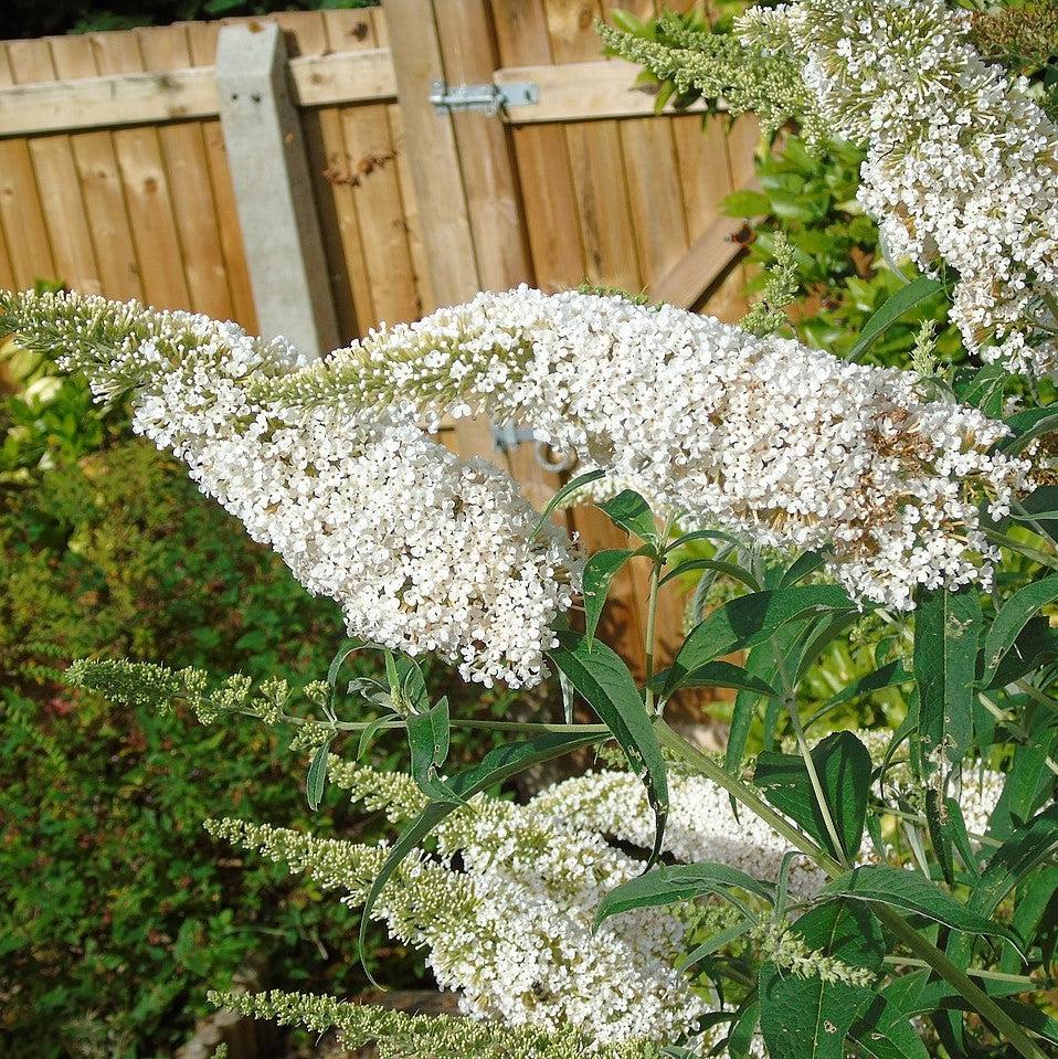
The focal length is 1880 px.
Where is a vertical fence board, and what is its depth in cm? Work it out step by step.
Pixel: (376, 190)
Endpoints: (349, 11), (395, 323)
Apparent size = sqrt((395 - 349)^2 + (323 - 11)^2) = 315 px
True size: about 46.2 cm
Depth = focal length * true size / apparent size = 1880 * 46.2 / 315 = 275.7 cm
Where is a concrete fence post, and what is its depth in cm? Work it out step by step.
Pixel: (273, 187)
Endpoints: (240, 24), (309, 356)
Apparent size = sqrt((309 - 240)^2 + (356 - 24)^2) = 339 px
True size: about 49.2 cm
Depth = focal length * true size / apparent size = 1880 * 49.2 / 339 = 272.8 cm
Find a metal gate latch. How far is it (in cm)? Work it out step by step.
Pixel: (484, 96)
Endpoints: (430, 98), (539, 95)
Apparent size = sqrt((539 - 430)^2 + (98 - 95)^2) = 109 px
True size: about 15.0 cm
Depth = focal length * true size / apparent size = 1880 * 15.0 / 109 = 258.7 cm
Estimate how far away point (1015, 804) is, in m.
1.342
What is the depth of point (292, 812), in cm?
228.0
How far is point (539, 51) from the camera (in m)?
2.576
